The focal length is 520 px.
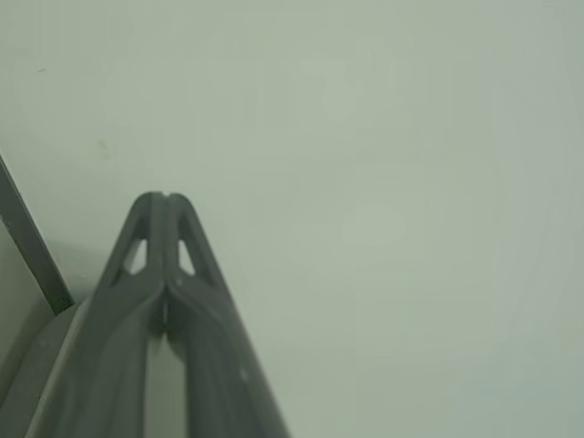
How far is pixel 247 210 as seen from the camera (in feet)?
2.465

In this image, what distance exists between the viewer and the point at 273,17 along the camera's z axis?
0.591 m

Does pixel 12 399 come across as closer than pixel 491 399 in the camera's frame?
Yes

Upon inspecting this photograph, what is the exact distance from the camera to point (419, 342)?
90.5cm

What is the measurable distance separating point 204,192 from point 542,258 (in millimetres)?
468

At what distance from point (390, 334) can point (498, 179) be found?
0.310 m

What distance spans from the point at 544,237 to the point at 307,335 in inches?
14.55

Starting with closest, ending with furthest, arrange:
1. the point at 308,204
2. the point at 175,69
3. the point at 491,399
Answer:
1. the point at 175,69
2. the point at 308,204
3. the point at 491,399

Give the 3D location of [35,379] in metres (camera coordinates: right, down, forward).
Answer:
(-0.349, 0.228, 0.659)

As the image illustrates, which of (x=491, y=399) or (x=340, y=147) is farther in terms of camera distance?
(x=491, y=399)

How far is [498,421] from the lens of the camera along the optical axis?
101.3 cm

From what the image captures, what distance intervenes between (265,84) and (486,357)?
578 millimetres

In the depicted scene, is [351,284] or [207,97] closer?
[207,97]

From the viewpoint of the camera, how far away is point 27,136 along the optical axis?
0.667 metres

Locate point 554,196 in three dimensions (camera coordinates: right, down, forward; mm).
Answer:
(322, -29, 737)

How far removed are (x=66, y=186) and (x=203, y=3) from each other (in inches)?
13.42

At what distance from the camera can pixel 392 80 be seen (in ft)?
2.110

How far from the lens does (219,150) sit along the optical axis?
69.1cm

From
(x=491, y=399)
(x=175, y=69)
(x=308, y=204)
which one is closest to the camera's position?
(x=175, y=69)

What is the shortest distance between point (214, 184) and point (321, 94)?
19.2 centimetres

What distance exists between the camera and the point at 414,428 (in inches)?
40.89

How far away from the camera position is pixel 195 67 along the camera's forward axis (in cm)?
62.1

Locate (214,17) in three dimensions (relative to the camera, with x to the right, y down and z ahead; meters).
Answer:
(-0.087, -0.237, 0.588)
